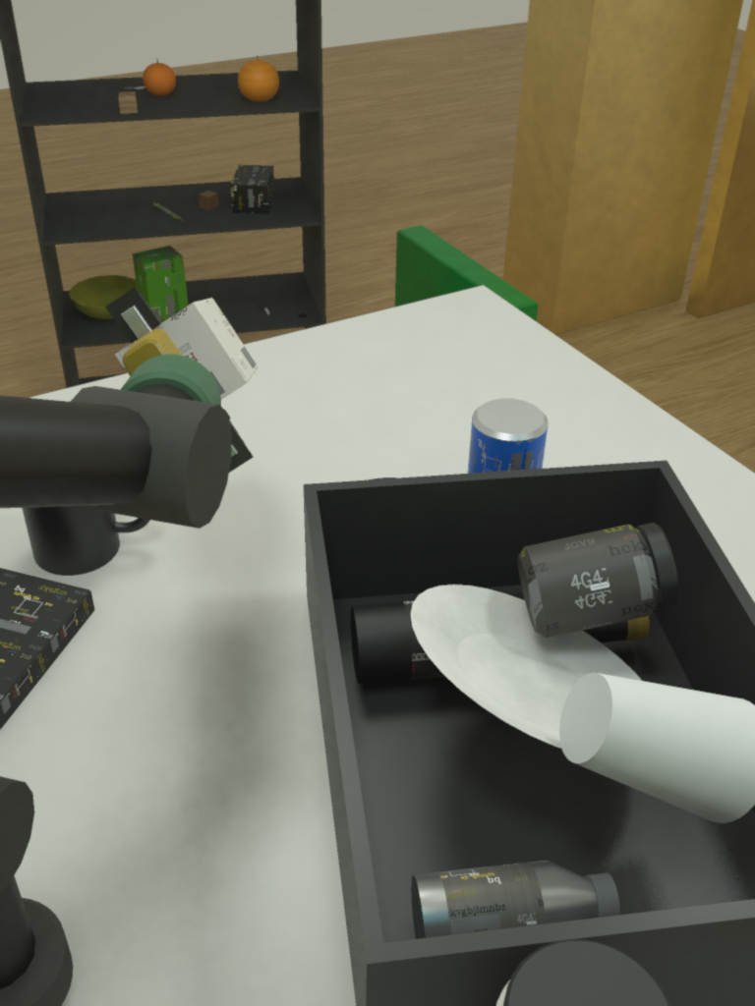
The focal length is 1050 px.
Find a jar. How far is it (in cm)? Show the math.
Location: (598, 579)
Endpoints: (523, 595), (674, 562)
Size in pixels = sqrt((674 - 523)^2 + (595 - 562)^2) = 155 px
Physical size: about 10.8 cm
Depth = focal length * physical size / size in pixels = 1050 * 10.8 / 155 = 73.2 cm
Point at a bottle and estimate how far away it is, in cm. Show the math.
Location: (507, 898)
Endpoints: (412, 907), (614, 883)
Size in pixels = sqrt((614 - 412)^2 + (907 - 883)^2) = 203 px
Physical size: about 12.3 cm
Depth = focal length * physical size / size in pixels = 1050 * 12.3 / 203 = 63.6 cm
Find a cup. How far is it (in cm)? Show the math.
Location: (665, 743)
Endpoints: (651, 795), (670, 687)
Size in pixels = sqrt((670 - 651)^2 + (795 - 687)^2) = 110 px
Physical size: about 6.3 cm
Depth = focal length * physical size / size in pixels = 1050 * 6.3 / 110 = 60.1 cm
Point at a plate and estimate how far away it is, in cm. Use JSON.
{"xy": [507, 655], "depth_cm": 74.3}
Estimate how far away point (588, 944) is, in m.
0.504
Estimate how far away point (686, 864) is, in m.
0.695
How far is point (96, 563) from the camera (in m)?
0.922
